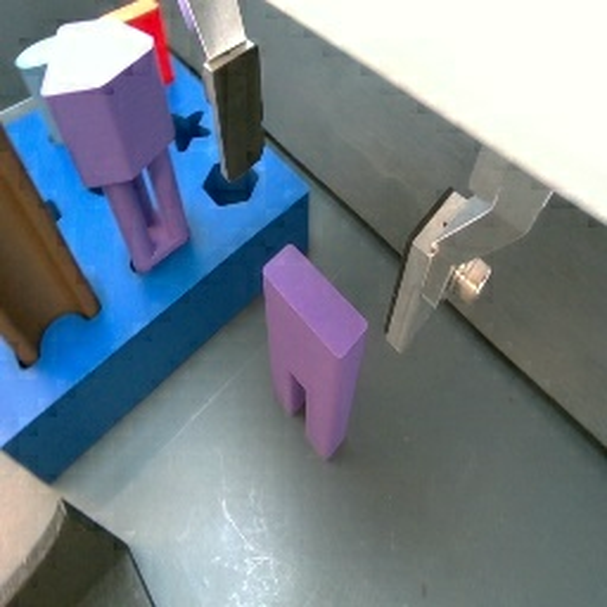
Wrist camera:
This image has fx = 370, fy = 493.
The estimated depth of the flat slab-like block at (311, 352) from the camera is 177 mm.
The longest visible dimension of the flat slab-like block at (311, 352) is 100 mm.
